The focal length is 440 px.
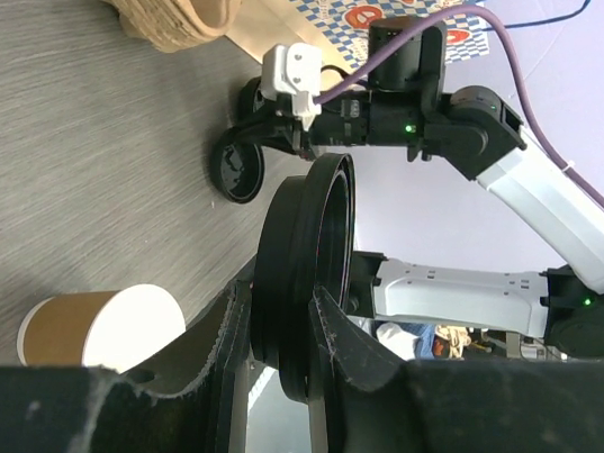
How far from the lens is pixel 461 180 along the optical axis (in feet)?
2.661

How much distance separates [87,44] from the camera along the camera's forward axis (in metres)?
0.359

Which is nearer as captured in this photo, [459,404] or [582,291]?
[459,404]

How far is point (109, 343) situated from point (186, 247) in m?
0.206

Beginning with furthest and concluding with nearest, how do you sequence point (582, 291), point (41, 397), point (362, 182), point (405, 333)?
point (405, 333) > point (362, 182) > point (582, 291) > point (41, 397)

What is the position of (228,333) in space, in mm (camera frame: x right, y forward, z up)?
(-16, 94, -23)

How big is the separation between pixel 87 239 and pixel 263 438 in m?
0.394

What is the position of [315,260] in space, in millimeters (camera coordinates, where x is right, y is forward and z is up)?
(4, 128, -10)

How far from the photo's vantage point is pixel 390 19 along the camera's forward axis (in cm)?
40.0

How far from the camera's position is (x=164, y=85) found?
44.2cm

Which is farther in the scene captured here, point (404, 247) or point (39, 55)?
point (404, 247)

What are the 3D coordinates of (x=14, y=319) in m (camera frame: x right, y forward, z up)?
(-0.203, 0.301, -0.066)

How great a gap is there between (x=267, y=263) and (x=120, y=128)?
320mm

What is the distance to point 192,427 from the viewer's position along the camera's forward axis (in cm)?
5.0

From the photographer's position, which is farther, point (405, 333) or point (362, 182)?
point (405, 333)

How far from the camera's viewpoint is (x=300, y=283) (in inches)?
4.83

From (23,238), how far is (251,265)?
0.308 metres

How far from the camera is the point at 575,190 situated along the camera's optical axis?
421 mm

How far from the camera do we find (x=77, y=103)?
1.147ft

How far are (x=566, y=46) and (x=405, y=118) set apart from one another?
0.404 m

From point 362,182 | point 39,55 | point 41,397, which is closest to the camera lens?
point 41,397

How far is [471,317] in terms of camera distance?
0.523 metres

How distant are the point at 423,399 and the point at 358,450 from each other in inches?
1.08
